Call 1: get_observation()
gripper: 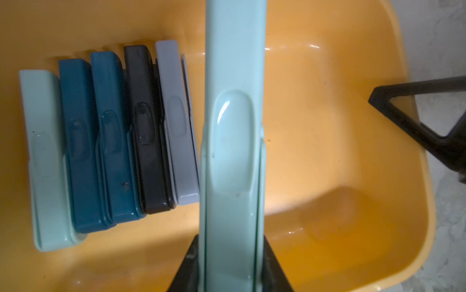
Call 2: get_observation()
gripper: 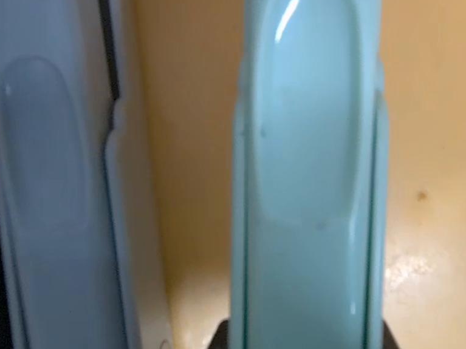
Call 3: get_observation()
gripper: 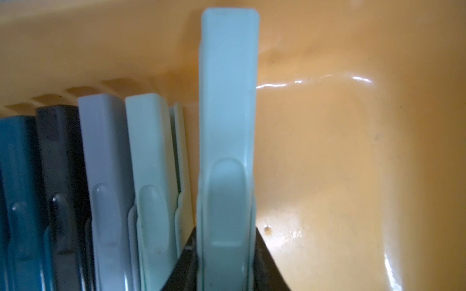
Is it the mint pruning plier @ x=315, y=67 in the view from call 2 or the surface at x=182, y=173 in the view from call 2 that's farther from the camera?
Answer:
the surface at x=182, y=173 in the view from call 2
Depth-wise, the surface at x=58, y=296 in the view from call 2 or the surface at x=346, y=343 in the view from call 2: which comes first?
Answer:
the surface at x=346, y=343 in the view from call 2
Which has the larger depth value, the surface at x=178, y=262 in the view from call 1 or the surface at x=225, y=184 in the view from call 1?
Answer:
the surface at x=178, y=262 in the view from call 1
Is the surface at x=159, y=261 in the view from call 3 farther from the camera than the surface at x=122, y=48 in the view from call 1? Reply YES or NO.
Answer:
NO
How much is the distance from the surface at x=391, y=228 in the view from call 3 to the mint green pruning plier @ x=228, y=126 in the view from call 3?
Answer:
14.1 cm
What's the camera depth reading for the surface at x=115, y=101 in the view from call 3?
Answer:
9.6 cm
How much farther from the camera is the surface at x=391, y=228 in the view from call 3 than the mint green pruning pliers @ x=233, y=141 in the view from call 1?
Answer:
5.0 cm
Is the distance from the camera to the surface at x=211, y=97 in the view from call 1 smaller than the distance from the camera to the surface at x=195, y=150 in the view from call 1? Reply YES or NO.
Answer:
YES
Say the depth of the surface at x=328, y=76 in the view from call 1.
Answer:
21.2 cm
